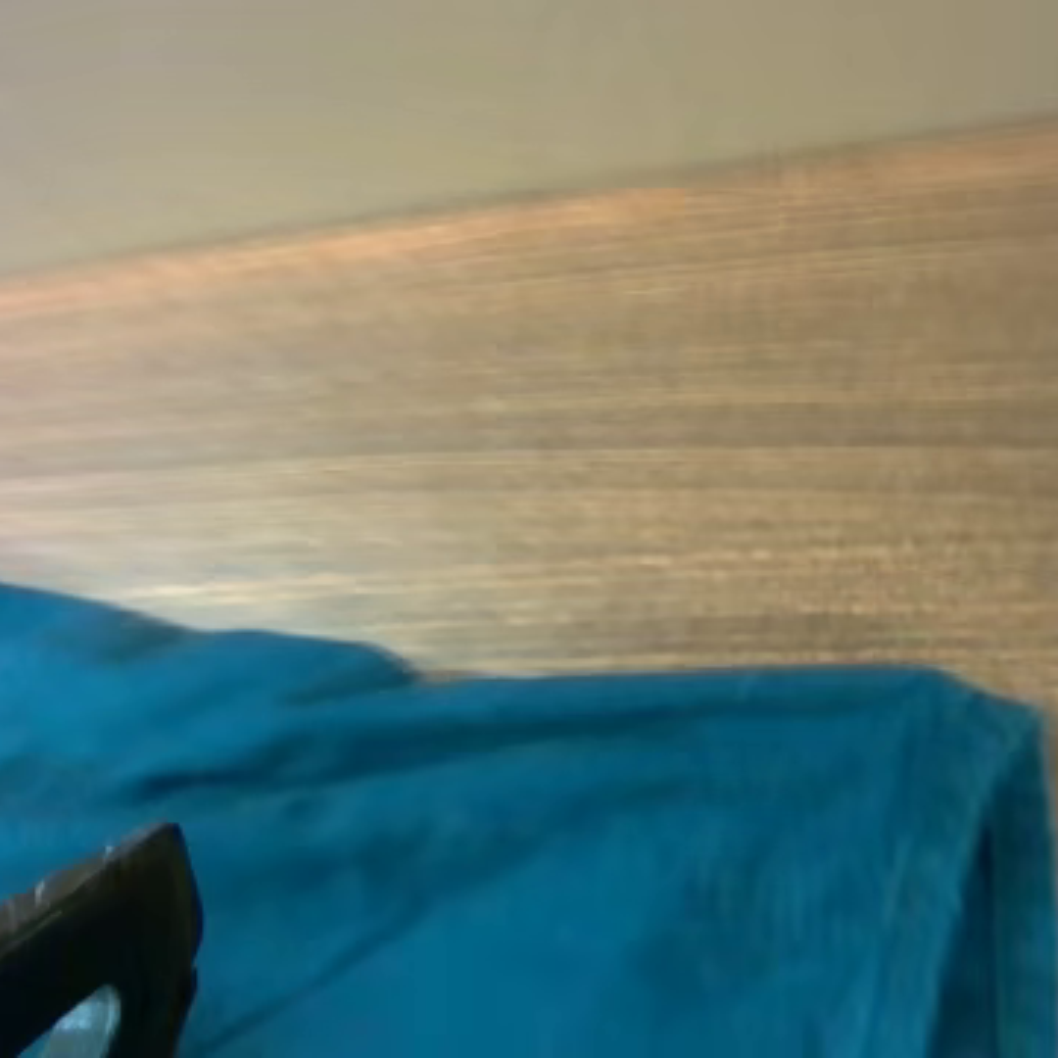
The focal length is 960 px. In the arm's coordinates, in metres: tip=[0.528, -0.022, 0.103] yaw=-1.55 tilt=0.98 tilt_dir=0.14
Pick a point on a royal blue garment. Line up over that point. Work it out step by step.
Royal blue garment: pixel (700, 865)
Where the gripper would land: (766, 981)
Gap right in the picture ≈ -0.013 m
Gap up in the picture ≈ 0.020 m
Picture right, in the arm's axes = (cos(yaw), sin(yaw)) = (cos(-1.55), sin(-1.55)) = (0.021, -1.000)
Picture up, in the arm's axes = (-sin(yaw), cos(yaw)) = (1.000, 0.021)
Move = gap right × picture right + gap up × picture up = -0.013 × (0.021, -1.000) + 0.020 × (1.000, 0.021) = (0.020, 0.013) m
Goal = tip + move = (0.528, -0.022) + (0.020, 0.013) = (0.548, -0.009) m
Distance to move = √(0.020² + 0.013²) = 0.024 m
Lined up already (within 0.02 m)? 0.024 ≥ 0.02, so no
